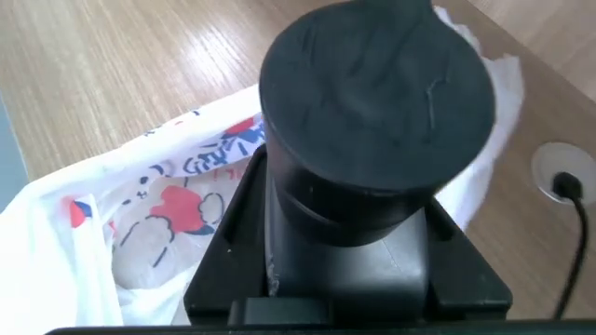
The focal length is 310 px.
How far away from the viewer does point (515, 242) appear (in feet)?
0.77

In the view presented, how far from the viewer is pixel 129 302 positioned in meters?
0.23

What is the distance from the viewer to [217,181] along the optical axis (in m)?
0.26

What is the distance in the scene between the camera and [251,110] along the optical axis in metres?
0.23

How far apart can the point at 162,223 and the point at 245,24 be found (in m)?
0.21

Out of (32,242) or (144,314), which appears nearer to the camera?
(32,242)

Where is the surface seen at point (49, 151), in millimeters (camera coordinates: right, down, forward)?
(-220, -11, 267)

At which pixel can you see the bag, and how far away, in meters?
(140, 232), 0.246 meters

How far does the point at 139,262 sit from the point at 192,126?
4.82 inches

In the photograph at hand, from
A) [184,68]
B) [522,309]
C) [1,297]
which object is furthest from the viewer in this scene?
[184,68]

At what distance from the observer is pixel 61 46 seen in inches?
12.11

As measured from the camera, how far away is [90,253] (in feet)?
0.61

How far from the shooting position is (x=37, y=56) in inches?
11.97

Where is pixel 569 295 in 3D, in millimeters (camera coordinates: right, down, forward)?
(197, 96, 219)

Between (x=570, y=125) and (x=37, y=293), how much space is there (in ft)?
1.33

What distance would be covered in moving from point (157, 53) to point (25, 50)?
0.453ft

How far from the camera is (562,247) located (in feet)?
0.76

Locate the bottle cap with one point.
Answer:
[378, 93]

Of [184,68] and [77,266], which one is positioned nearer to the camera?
[77,266]
